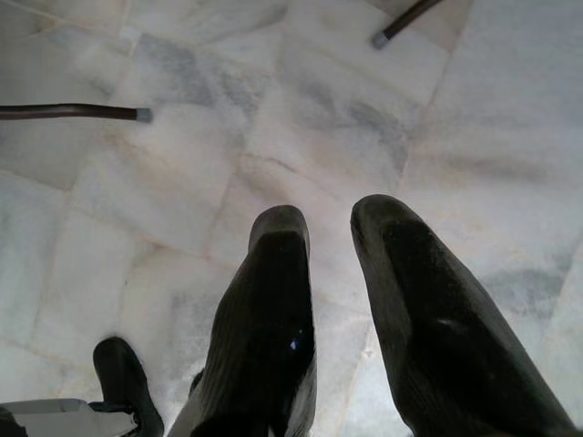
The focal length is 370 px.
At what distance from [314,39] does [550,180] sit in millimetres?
491

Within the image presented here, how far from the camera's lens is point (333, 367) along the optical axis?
24.45 inches

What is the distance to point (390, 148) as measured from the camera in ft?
2.14

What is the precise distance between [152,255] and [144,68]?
0.35m

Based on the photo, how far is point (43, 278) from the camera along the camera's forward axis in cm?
65.8

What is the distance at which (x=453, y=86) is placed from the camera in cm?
65.7

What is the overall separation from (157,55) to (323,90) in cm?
32.4

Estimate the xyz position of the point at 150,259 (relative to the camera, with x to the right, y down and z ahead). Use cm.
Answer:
(-25.5, 7.8, 65.2)

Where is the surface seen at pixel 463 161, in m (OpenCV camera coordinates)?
(0.300, -0.097, 0.646)

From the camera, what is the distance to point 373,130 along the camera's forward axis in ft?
2.15

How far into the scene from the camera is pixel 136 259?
0.65m

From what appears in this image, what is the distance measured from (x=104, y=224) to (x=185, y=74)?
0.32 metres

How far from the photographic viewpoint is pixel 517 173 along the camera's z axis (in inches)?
25.28

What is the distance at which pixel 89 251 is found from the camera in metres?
0.66

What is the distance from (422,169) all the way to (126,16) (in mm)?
632

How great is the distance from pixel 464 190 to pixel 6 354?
86.2 cm

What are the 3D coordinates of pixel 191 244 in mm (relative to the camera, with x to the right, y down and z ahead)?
(-181, 51, 651)

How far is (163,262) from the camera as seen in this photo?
0.65 meters
